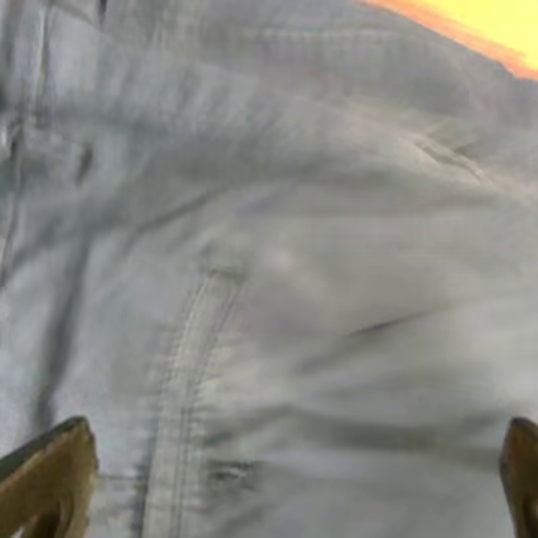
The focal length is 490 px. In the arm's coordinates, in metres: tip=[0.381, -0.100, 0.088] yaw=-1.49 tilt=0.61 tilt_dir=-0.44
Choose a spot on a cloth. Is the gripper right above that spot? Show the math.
Cloth: at (263, 238)
Spot straight below the gripper: (214, 370)
Offset right in the image ≈ 0.019 m
Offset up in the image ≈ 0.053 m
Image right, in the arm's axes = (cos(yaw), sin(yaw)) = (cos(-1.49), sin(-1.49)) = (0.081, -0.997)
Image up, in the arm's axes = (-sin(yaw), cos(yaw)) = (0.997, 0.081)
Move = offset right × image right + offset up × image up = 0.019 × (0.081, -0.997) + 0.053 × (0.997, 0.081) = (0.054, -0.015) m
Goal = tip + move = (0.381, -0.100) + (0.054, -0.015) = (0.435, -0.115) m
Length of the move = √(0.054² + (-0.015)²) = 0.056 m
Lined up (within 0.02 m)? 0.056 ≥ 0.02, so no
